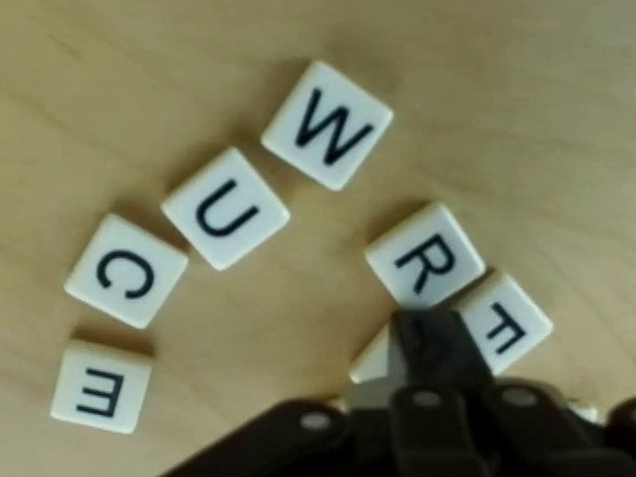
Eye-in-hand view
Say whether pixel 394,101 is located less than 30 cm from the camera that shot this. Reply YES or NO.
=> YES
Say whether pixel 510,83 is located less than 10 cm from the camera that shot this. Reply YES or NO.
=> NO
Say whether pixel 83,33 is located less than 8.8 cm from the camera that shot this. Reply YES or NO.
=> NO
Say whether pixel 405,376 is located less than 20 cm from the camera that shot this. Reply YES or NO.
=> YES
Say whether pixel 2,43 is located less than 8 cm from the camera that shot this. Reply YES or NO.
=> NO
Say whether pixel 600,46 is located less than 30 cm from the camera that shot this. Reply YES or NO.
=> YES
